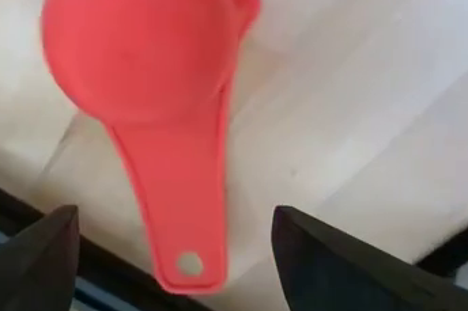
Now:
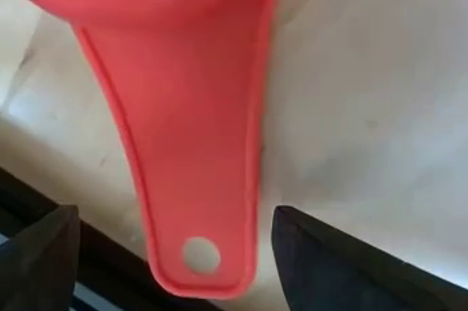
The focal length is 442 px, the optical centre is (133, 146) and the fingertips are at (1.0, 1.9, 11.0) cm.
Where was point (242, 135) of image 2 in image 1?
[215, 181]
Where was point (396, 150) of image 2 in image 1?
[309, 189]
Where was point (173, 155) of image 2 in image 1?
[169, 196]
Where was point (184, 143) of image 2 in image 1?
[174, 189]
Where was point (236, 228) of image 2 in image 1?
[213, 244]
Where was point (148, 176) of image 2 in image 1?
[152, 212]
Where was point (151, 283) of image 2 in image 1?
[153, 285]
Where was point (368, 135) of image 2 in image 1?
[291, 179]
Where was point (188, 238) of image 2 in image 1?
[181, 252]
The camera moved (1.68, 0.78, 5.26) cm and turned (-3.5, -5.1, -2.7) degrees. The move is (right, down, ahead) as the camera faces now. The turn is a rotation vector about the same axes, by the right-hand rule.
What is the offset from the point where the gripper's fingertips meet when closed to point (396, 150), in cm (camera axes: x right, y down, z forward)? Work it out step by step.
Match in image 1: (309, 189)
Lens distortion: small
With the camera's turn undone = (309, 189) rotated by (3.5, 5.1, 2.7) degrees = (354, 173)
Disparity in x = 354 - 396 = -42 px
Pixels from centre = 354 - 133 = 221 px
Depth = (focal length · move right - pixels from centre · move ahead) / disparity = (442 · 1.68 - 221 · 5.26) / (-42) = (742.56 - 1162.46) / (-42) = -419.9 / (-42) = 10.0 cm
Right of the camera = (x - centre x) · depth / focal length = (396 - 133) · 10.0 / 442 = 6.0 cm
Down from the camera = (y - centre y) · depth / focal length = (150 - 146) · 10.0 / 442 = 0.1 cm
From the fingertips = (right, down, depth) - fingertips = (6.0, 0.1, 10.0) - (1.0, 1.9, 11.0) = (5.0, -1.8, -1.0) cm
Between the fingers? no
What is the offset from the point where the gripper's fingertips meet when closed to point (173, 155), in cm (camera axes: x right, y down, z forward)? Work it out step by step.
Match in image 1: (169, 196)
Lens distortion: small
With the camera's turn undone = (169, 196) rotated by (3.5, 5.1, 2.7) degrees = (207, 172)
Disparity in x = 207 - 173 = 34 px
Pixels from centre = 207 - 133 = 74 px
Depth = (focal length · move right - pixels from centre · move ahead) / disparity = (442 · 1.68 - 74 · 5.26) / 34 = (742.56 - 389.24) / 34 = 353.32 / 34 = 10.4 cm
Right of the camera = (x - centre x) · depth / focal length = (173 - 133) · 10.4 / 442 = 0.9 cm
Down from the camera = (y - centre y) · depth / focal length = (155 - 146) · 10.4 / 442 = 0.2 cm
From the fingertips = (right, down, depth) - fingertips = (0.9, 0.2, 10.4) - (1.0, 1.9, 11.0) = (-0.1, -1.7, -0.6) cm
Between the fingers? maybe
